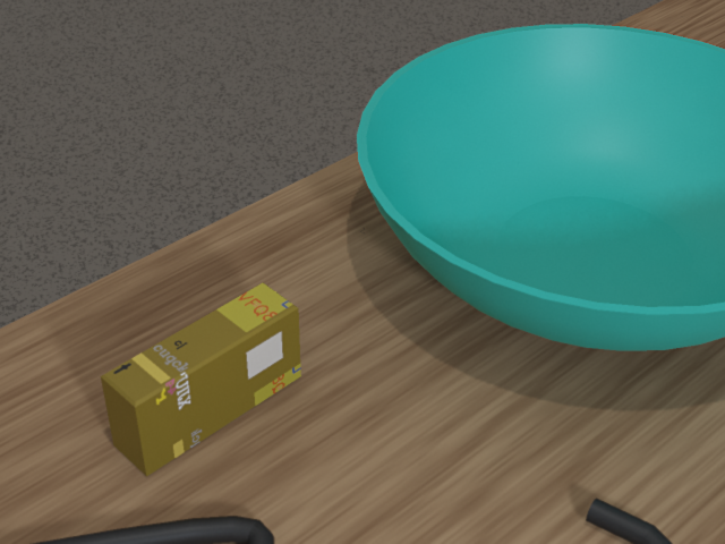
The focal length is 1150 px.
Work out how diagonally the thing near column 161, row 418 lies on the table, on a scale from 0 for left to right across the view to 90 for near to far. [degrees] ~44°
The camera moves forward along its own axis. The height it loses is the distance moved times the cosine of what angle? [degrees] ~51°
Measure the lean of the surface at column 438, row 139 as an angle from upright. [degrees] ~38°
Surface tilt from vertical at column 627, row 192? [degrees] ~83°
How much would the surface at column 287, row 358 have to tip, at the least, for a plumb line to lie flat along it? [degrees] ~0°
